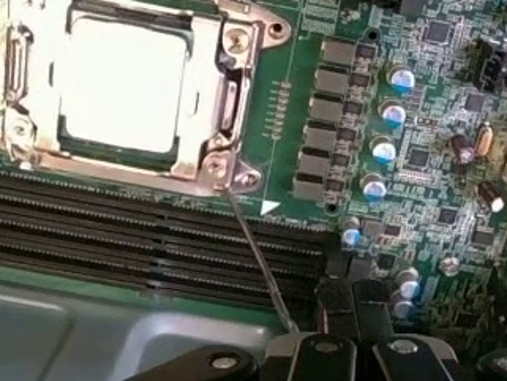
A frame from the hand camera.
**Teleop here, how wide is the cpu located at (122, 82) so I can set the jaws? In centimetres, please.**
roughly 4.0 centimetres

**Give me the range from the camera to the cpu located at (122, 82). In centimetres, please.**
roughly 21.0 centimetres

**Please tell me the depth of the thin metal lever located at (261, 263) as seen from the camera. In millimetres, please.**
roughly 231 millimetres

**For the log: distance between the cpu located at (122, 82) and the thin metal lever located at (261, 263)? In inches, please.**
roughly 3.3 inches

